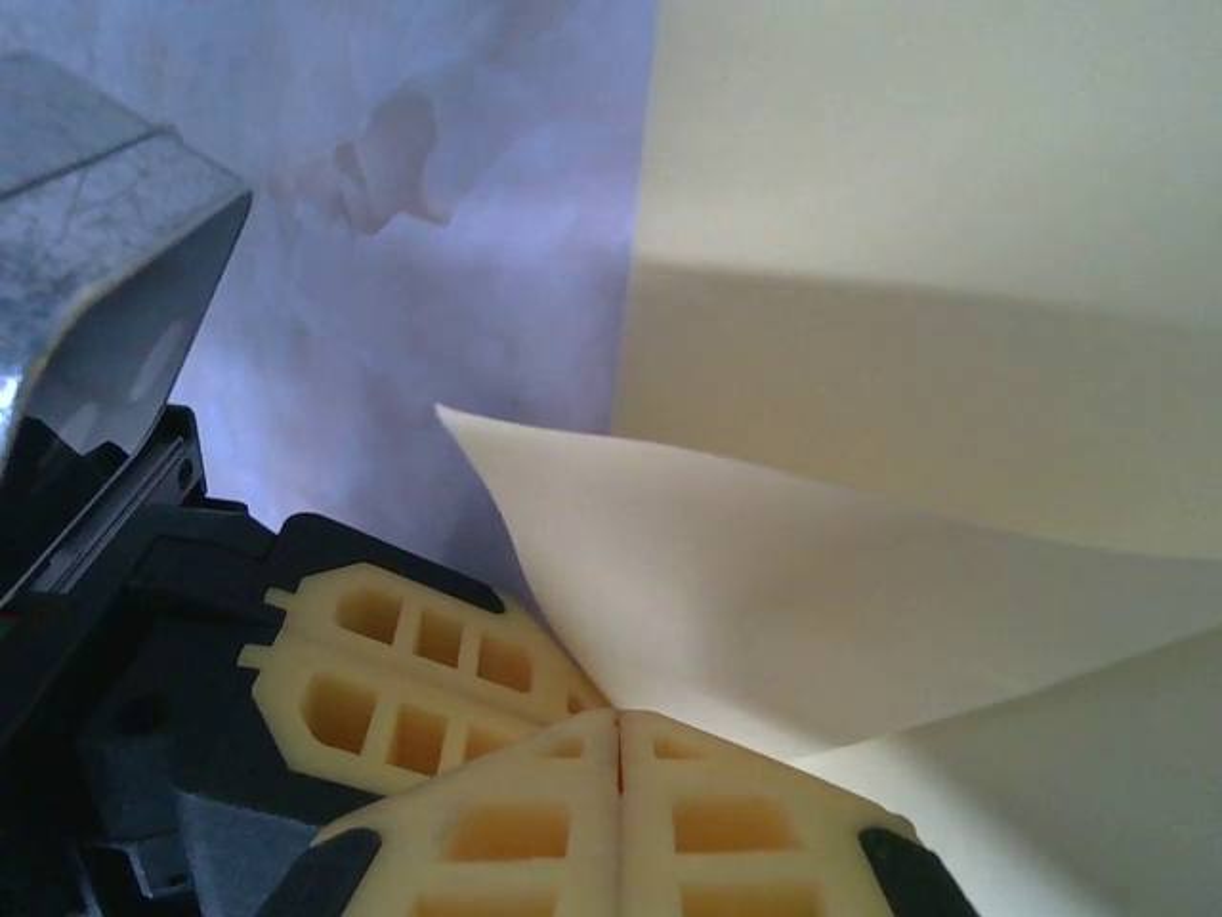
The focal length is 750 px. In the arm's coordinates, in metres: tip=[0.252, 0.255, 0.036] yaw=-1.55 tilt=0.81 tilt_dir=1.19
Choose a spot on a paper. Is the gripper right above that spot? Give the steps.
Paper: pixel (795, 616)
Where the gripper would land: (734, 684)
Error right in the picture ≈ 0.009 m
Error up in the picture ≈ 0.013 m
Picture right, in the arm's axes = (cos(yaw), sin(yaw)) = (cos(-1.55), sin(-1.55)) = (0.021, -1.000)
Picture up, in the arm's axes = (-sin(yaw), cos(yaw)) = (1.000, 0.021)
Move = error right × picture right + error up × picture up = 0.009 × (0.021, -1.000) + 0.013 × (1.000, 0.021) = (0.013, -0.009) m
Target = tip + move = (0.252, 0.255) + (0.013, -0.009) = (0.265, 0.246) m
Length of the move = √(0.013² + (-0.009)²) = 0.016 m
Lined up (within 0.02 m)? 0.016 < 0.02, so yes
